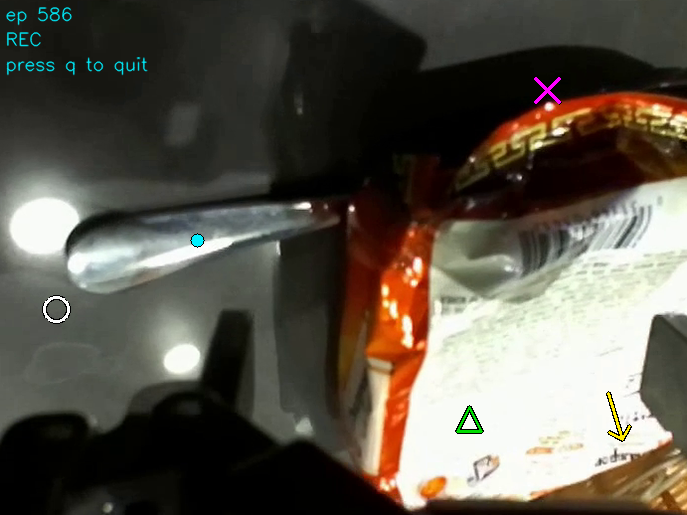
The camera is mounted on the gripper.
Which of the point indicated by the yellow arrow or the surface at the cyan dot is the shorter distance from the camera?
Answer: the surface at the cyan dot
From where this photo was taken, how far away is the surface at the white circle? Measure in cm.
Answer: about 18.0 centimeters
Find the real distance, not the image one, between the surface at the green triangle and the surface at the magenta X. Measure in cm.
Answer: about 9.3 centimeters
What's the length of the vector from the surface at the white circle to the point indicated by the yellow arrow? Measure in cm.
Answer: about 18.9 centimeters
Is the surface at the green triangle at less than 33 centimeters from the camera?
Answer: yes
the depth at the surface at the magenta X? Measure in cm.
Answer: about 19.4 centimeters
